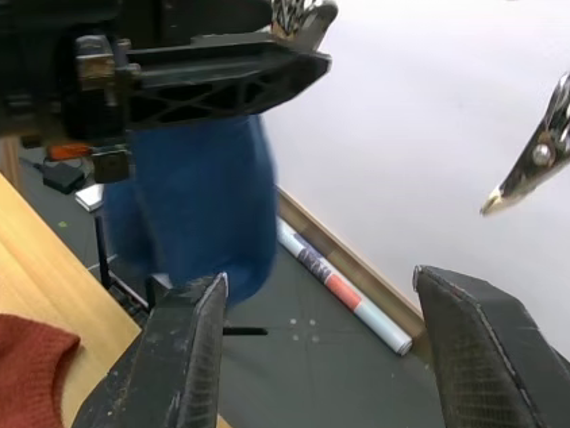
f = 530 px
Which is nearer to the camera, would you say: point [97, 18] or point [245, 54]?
Point [97, 18], it seems.
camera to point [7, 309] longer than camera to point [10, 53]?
yep
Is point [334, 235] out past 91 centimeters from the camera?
yep
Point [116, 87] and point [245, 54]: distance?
I get 4.5 centimeters.
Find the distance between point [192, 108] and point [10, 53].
5.4 centimeters
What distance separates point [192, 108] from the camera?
Depth: 17.2 centimeters.
